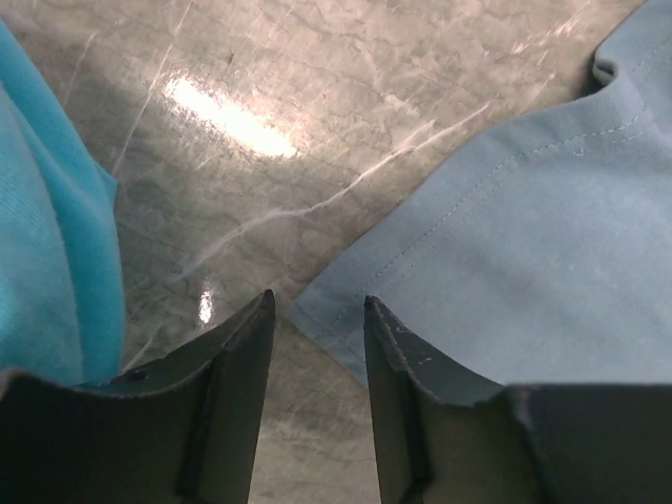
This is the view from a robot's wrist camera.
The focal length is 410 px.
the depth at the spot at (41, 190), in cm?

6.5 centimeters

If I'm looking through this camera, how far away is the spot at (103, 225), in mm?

92 millimeters

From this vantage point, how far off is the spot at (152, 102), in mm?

137 millimeters

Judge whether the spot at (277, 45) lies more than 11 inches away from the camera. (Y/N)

N

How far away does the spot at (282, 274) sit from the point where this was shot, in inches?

6.0 inches

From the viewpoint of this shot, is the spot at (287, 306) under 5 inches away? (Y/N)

N

